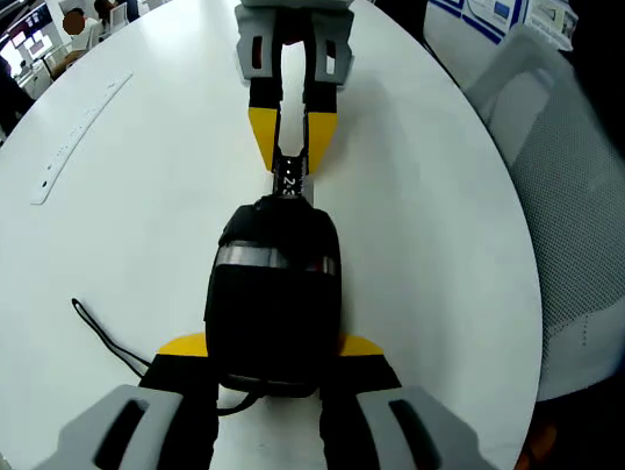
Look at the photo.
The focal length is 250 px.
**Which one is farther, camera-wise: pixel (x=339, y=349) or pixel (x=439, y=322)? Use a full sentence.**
Checking pixel (x=339, y=349) against pixel (x=439, y=322), the farther from the camera turns out to be pixel (x=439, y=322).

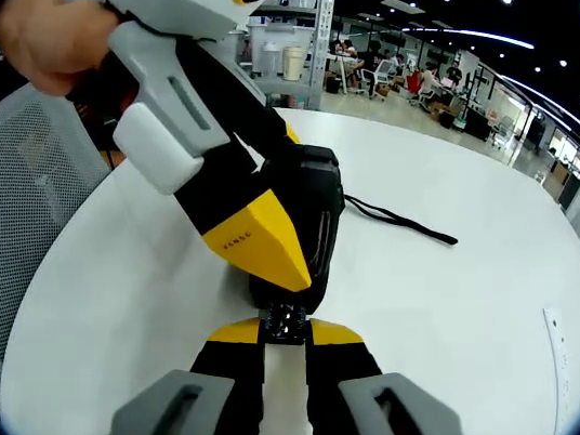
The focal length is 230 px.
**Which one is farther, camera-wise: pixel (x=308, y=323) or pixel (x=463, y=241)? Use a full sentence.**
Checking pixel (x=308, y=323) against pixel (x=463, y=241), the farther from the camera turns out to be pixel (x=463, y=241).

